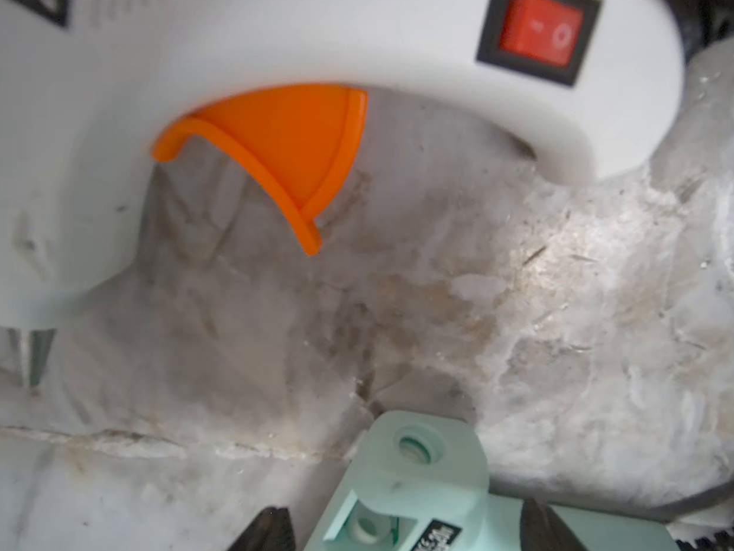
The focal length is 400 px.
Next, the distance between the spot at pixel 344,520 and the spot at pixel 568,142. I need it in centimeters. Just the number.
10.0
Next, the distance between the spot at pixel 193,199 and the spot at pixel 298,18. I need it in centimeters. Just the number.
4.7
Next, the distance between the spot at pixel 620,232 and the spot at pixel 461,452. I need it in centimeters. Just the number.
6.3
